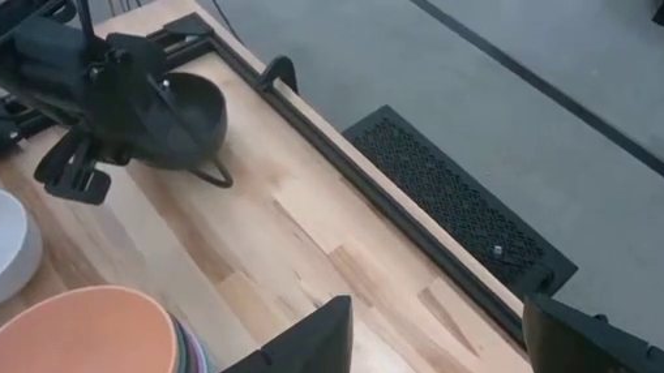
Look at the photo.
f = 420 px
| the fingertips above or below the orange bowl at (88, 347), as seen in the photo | above |
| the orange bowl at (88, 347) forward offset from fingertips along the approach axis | 20.8 cm |
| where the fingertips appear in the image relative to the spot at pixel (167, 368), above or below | above |
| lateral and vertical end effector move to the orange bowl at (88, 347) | left 27.7 cm and down 16.0 cm |
